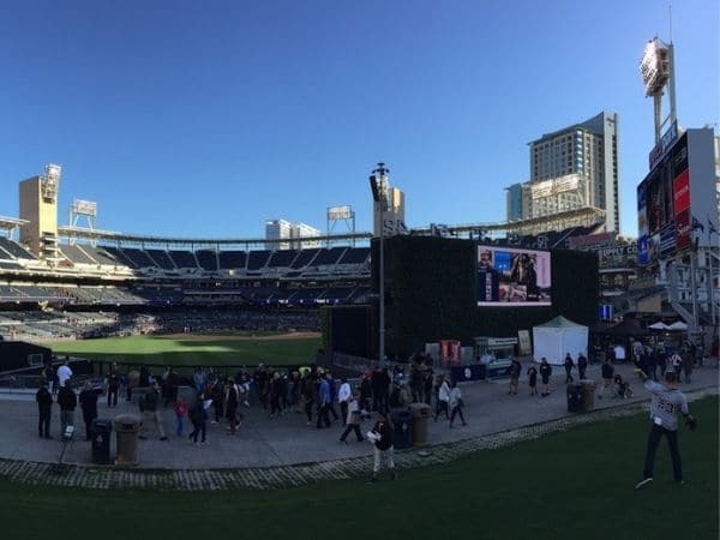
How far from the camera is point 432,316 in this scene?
3275 centimetres

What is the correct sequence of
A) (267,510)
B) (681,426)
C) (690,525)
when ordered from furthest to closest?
(681,426), (267,510), (690,525)

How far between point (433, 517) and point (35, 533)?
4.97 m

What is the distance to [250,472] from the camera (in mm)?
12234

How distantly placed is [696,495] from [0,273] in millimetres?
82628

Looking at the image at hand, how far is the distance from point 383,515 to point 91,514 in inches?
164

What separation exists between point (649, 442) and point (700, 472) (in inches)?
64.3

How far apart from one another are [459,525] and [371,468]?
5.50 meters

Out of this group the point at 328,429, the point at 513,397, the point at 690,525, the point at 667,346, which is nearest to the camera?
the point at 690,525

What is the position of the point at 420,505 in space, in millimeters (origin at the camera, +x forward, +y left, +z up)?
(8312, -873, -3398)

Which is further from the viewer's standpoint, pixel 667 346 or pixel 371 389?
pixel 667 346

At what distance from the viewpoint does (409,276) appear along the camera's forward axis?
3231 cm

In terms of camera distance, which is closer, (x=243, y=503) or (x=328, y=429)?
(x=243, y=503)

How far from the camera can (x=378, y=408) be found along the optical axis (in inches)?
715

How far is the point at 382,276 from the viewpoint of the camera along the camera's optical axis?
25812 mm

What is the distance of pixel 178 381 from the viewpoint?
1900 centimetres

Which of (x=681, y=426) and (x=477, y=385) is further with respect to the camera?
(x=477, y=385)

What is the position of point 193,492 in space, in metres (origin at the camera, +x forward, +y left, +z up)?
(10.64, 3.07, -4.11)

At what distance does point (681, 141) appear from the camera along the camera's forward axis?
1435 inches

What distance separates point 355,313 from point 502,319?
9.23 metres

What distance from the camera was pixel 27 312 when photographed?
69.7 metres

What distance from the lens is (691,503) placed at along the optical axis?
23.2ft

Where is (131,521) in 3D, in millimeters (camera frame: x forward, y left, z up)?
(7816, 3097, -3406)
